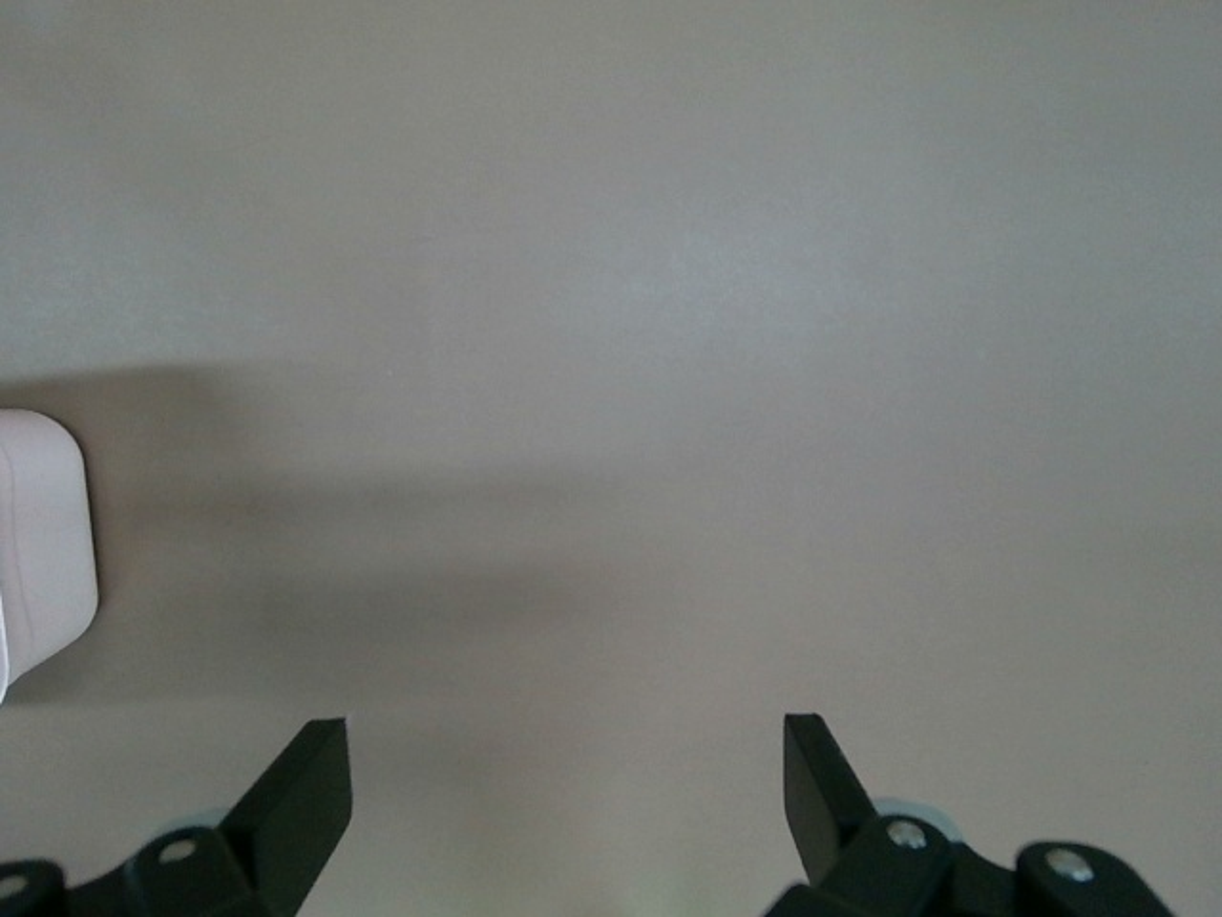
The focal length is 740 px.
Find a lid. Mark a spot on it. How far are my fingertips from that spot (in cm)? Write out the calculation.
Where the fingertips would meet: at (567, 730), depth ≈ 16.4 cm
Lid: at (42, 556), depth ≈ 52.2 cm
Forward = object depth - fingertip depth = 52.2 - 16.4 = 35.8 cm
Right of the fingertips ≈ -39.8 cm
Down from the fingertips ≈ 0.8 cm
Straight-line distance = √(forward² + right² + down²) = √(35.8² + (-39.8)² + 0.8²) = 53.5 cm
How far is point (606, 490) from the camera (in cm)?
60.3
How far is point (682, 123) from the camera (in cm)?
56.6
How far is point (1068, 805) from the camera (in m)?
0.645
